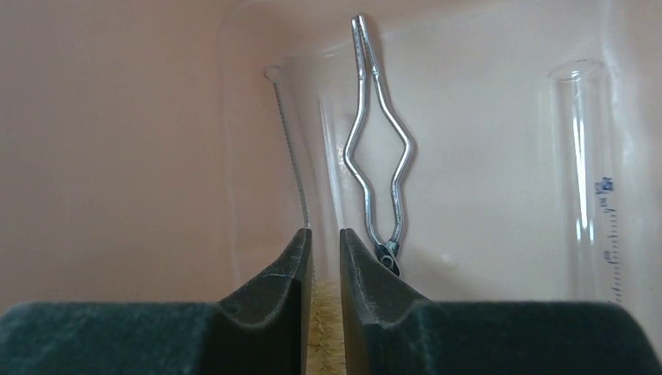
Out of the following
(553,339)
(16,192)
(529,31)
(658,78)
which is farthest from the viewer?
(529,31)

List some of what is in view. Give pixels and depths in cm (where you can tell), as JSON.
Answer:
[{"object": "marked glass tube", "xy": [584, 172]}, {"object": "brush", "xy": [326, 330], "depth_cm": 18.6}]

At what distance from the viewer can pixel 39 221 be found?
9.9 cm

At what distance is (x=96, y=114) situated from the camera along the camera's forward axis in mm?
115

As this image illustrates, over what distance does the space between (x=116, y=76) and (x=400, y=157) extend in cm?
12.3

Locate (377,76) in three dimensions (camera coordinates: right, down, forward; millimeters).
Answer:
(23, -55, 189)

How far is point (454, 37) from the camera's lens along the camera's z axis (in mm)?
181

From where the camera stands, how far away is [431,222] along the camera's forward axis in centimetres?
18.1

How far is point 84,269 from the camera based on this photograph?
107mm

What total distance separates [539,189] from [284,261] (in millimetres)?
123

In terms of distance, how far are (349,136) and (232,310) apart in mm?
133

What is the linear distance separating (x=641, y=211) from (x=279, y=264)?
146 millimetres

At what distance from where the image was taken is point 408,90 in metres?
0.187

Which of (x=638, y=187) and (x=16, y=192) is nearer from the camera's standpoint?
(x=16, y=192)

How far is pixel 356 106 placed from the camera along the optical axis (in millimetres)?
193

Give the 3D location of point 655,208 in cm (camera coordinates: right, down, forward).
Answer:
(12.6, 0.8, 14.7)

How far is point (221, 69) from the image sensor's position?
0.163m

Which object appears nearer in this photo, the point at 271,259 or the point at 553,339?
the point at 553,339
